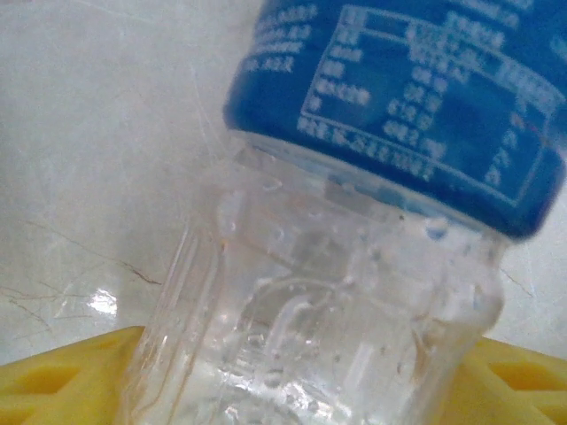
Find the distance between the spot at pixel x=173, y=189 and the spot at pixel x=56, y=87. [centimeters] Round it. 4cm.
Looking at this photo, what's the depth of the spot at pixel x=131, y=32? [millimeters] 94mm.
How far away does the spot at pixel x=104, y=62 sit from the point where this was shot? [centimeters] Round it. 9cm.
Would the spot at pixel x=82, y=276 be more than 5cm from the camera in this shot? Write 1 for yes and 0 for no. 1
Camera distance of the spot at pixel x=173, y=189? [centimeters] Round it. 10cm.
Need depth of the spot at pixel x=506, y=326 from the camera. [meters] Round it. 0.12m.
